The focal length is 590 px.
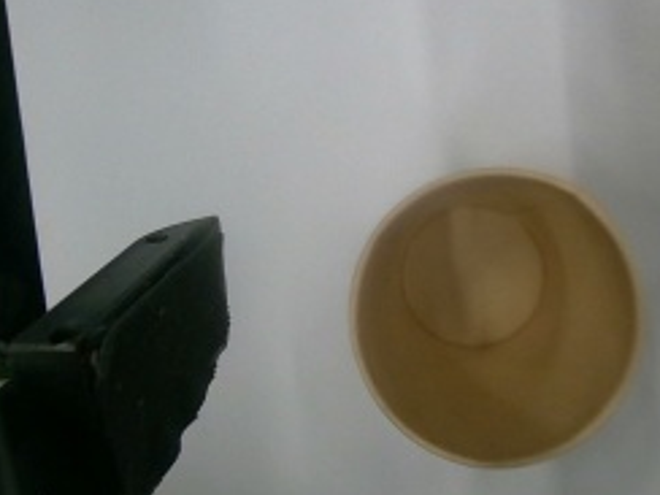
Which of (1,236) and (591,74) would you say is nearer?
(591,74)

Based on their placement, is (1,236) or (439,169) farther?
(1,236)

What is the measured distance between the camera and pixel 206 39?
0.229m

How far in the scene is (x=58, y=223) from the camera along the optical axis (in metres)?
0.245

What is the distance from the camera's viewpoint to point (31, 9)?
23.9 centimetres

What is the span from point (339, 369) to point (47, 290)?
118mm

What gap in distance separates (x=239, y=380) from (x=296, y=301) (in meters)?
0.039

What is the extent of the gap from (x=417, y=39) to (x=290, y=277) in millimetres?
103

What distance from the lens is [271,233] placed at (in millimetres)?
232

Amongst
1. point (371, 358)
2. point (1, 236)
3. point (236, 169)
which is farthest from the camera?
point (1, 236)

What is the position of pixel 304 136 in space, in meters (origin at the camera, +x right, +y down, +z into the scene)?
(-0.009, -0.042, 0.226)

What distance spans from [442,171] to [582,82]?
0.205 ft

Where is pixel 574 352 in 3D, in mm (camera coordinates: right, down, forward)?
(73, 32, 168)

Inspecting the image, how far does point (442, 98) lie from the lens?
21.6 centimetres

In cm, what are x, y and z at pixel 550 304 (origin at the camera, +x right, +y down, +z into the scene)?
(7.9, 2.0, 20.2)

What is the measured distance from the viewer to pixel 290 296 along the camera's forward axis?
0.233m

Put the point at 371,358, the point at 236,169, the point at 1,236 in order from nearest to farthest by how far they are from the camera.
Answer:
the point at 371,358 < the point at 236,169 < the point at 1,236

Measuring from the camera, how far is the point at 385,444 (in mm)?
233

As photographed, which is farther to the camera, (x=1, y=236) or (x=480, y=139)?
(x=1, y=236)

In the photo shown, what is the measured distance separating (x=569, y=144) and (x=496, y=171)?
0.090m

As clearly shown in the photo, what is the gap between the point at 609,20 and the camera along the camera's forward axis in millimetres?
203

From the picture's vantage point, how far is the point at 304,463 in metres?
0.239

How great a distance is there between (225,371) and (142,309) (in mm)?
182
